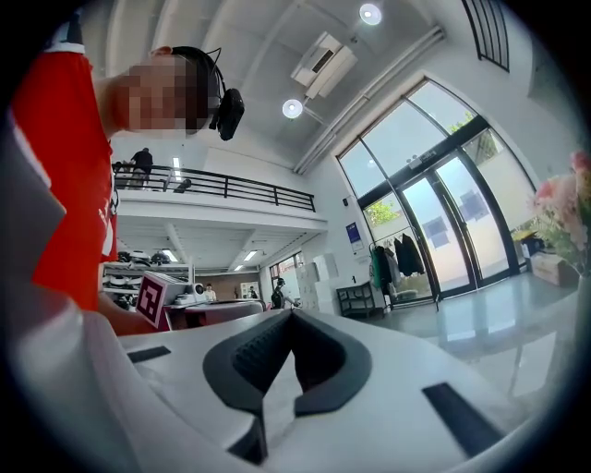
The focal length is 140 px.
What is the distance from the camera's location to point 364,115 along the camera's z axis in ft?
8.499

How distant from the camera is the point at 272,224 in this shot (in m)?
2.933

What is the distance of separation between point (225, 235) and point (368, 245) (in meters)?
3.367

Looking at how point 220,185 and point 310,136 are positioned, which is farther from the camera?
point 310,136

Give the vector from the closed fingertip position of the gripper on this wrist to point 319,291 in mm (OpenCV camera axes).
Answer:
(640, 1332, 3141)

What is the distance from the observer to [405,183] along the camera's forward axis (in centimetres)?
225.5

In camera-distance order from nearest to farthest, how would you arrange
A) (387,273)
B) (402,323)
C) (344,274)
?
(402,323), (387,273), (344,274)

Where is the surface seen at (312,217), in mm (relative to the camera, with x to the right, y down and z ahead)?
(475, -448, 3547)

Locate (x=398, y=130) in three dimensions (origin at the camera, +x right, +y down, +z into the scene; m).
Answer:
(2.324, -2.324, 2.236)

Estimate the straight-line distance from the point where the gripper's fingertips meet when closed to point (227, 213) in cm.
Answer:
271.5

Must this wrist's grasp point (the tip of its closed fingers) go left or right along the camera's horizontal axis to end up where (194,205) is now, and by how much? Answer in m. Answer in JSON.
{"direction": "left", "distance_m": 1.784}

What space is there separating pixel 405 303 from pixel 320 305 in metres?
1.875

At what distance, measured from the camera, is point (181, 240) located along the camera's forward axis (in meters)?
3.101

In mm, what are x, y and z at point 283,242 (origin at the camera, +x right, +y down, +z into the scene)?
(-381, 259, 4755)

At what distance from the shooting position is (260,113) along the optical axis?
10.454ft

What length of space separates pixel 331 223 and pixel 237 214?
2300 mm

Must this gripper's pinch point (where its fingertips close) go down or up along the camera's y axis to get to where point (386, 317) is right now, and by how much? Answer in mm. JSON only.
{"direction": "down", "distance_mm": 1390}

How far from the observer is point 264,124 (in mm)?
3520

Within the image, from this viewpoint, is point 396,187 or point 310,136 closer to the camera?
point 396,187

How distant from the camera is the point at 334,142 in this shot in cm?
345.2

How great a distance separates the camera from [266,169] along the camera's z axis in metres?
3.823

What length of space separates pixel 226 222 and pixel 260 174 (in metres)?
1.895

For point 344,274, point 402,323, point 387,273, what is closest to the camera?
point 402,323

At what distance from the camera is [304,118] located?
3537 mm

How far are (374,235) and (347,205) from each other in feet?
3.062

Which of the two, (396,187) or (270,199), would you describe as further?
(270,199)

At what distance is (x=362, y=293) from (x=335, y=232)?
1.579 m
